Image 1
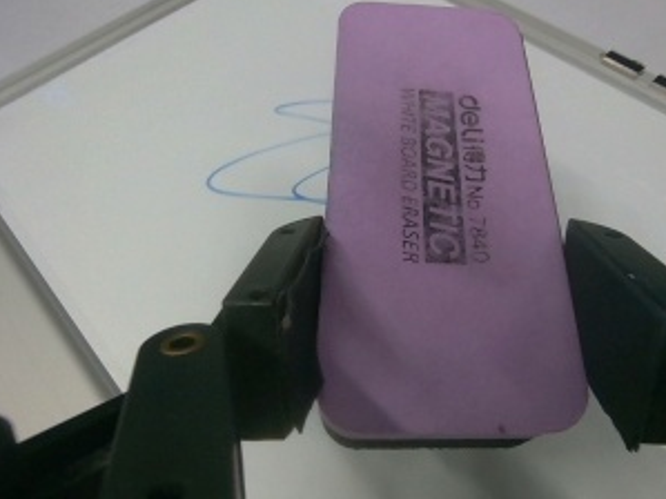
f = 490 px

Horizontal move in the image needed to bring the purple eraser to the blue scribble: left.
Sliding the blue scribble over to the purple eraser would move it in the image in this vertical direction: down.
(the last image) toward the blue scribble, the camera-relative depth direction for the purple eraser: farther
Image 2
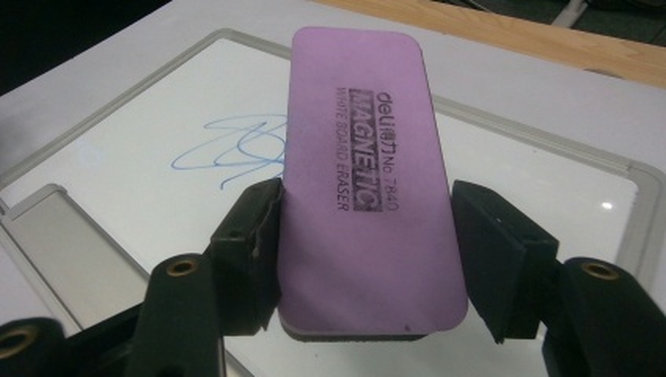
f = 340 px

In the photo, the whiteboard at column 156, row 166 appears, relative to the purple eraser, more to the left.
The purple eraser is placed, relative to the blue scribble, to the right in this shot.
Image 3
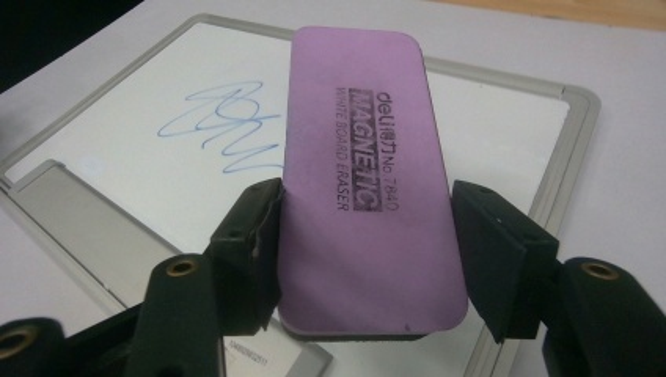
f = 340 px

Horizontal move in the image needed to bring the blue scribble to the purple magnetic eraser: right.
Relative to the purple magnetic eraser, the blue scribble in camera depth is farther.
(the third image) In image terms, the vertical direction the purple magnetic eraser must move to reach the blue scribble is up.
